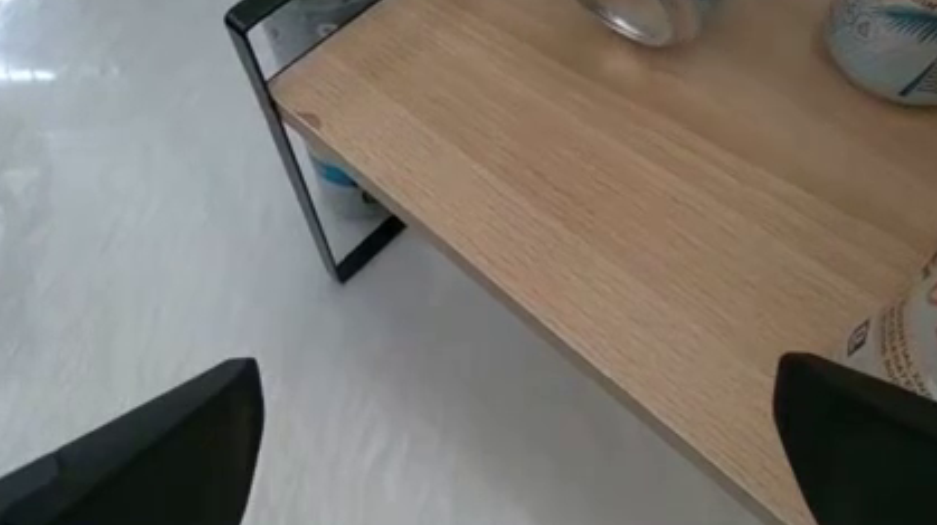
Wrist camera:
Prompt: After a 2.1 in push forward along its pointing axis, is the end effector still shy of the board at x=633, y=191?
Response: Yes.

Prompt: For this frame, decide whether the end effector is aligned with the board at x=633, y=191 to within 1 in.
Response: No.

